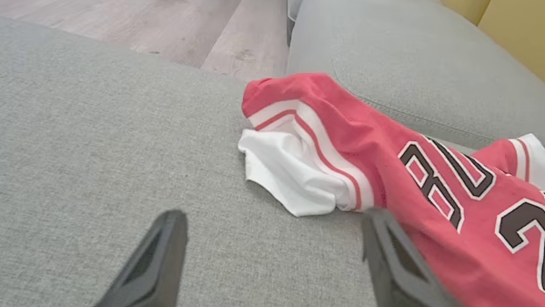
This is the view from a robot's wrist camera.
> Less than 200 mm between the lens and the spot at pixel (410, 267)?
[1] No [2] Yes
[2] Yes
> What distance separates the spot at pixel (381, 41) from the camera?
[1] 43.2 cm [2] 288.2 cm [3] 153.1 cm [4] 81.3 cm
[4] 81.3 cm
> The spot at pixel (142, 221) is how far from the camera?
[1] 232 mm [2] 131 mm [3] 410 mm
[1] 232 mm
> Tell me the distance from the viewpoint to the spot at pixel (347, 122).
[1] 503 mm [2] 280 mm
[2] 280 mm
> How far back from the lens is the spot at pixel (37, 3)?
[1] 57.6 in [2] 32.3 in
[1] 57.6 in
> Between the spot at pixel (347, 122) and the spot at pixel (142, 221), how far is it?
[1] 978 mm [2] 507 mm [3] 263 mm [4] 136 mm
[4] 136 mm
